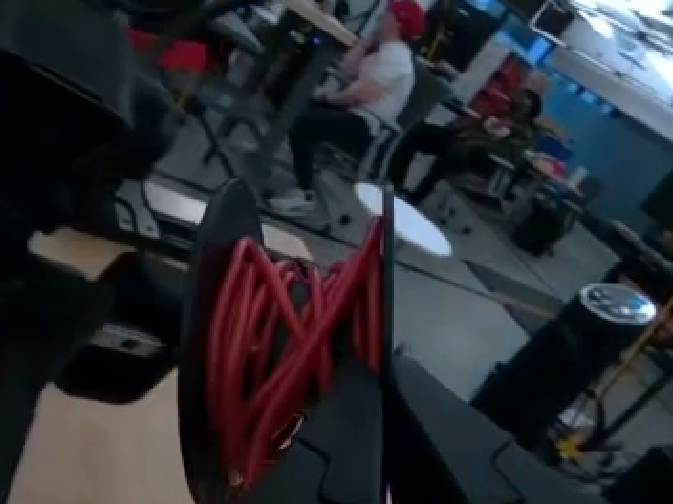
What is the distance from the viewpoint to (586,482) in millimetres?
2463

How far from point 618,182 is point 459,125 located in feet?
4.922

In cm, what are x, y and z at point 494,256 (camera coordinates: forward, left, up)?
(512.7, -128.9, -4.5)

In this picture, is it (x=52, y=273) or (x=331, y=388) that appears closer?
(x=331, y=388)

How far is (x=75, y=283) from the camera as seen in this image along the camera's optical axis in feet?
0.635

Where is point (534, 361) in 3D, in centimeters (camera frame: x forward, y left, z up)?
(114.9, -36.6, -20.4)

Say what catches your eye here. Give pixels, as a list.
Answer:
- red wire (287, 371)

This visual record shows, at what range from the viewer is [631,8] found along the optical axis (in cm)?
524.8

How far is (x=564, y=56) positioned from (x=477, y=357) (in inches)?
129.12

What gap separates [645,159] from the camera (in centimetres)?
514.6

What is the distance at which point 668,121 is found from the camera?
16.982ft

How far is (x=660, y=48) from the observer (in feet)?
17.081

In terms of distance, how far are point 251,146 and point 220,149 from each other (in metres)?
0.170

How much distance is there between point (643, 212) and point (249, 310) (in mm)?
3178

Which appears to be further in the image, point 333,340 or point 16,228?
point 16,228

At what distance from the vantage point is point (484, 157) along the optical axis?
499.8cm

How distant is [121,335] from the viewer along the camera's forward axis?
223 millimetres

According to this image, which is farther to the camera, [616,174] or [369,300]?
[616,174]
